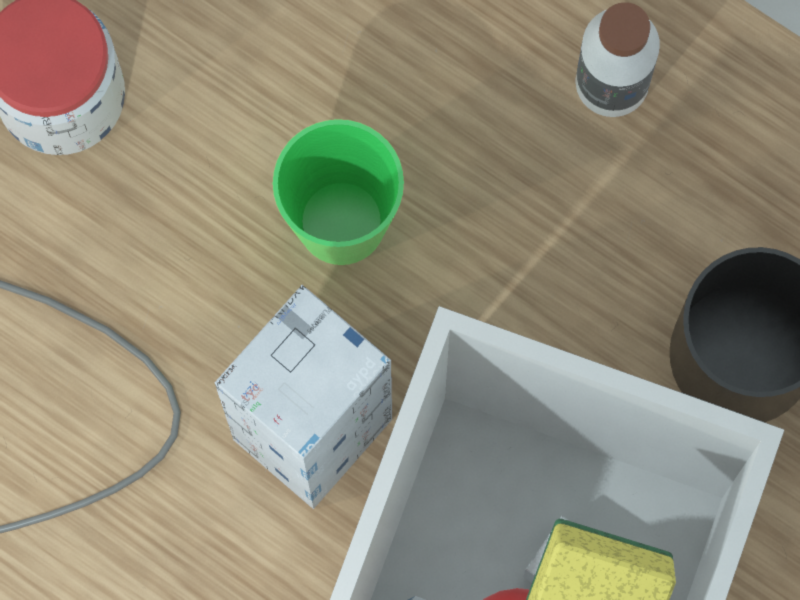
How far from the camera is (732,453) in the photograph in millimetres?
1793

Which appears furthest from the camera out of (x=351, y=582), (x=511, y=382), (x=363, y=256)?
(x=363, y=256)

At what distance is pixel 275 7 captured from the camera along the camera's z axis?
2009 mm

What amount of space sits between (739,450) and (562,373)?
0.373 feet

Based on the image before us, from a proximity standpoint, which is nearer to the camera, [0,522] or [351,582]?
[351,582]

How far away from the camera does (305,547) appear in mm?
1939

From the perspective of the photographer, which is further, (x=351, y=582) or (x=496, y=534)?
(x=496, y=534)

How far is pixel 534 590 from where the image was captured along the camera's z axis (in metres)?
1.73

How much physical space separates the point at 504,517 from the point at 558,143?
23.9 centimetres

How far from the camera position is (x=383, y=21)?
6.585 feet

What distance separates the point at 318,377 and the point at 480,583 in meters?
0.23

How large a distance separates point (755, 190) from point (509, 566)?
283 mm

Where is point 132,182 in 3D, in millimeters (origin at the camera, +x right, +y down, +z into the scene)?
(-167, -73, 1986)

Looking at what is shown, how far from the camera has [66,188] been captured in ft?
6.51

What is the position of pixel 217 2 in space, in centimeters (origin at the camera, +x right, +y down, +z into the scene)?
(-11.5, -18.8, 201.0)

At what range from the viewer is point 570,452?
6.389 ft

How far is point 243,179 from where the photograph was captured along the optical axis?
198.6 cm
